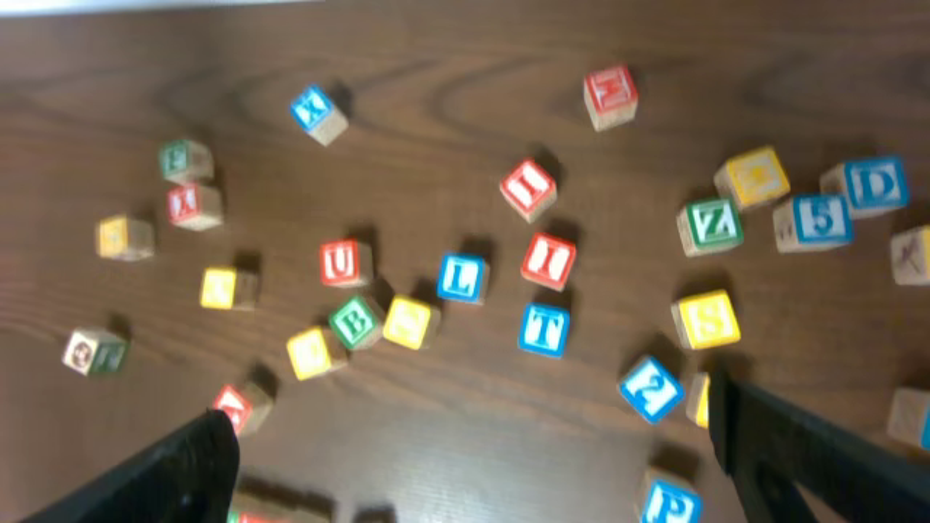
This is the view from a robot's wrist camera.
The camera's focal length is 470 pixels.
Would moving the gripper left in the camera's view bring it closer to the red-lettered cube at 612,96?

no

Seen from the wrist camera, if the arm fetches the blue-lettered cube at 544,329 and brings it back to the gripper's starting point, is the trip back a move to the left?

yes

